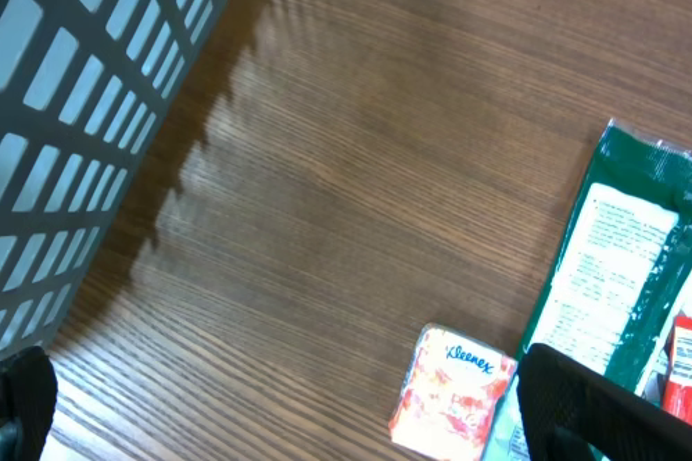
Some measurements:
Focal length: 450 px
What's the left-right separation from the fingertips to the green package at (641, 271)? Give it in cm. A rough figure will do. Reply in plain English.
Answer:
Approximately 22 cm right.
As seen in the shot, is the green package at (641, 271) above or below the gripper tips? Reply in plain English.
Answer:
In the shot, the green package at (641, 271) is above the gripper tips.
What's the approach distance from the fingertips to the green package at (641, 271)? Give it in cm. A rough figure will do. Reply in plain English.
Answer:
Roughly 16 cm.
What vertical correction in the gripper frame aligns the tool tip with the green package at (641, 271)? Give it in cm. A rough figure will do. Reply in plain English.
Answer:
You'd move 8 cm down.
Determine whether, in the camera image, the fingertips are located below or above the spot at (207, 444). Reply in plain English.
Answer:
In the camera image, the fingertips are above the spot at (207, 444).
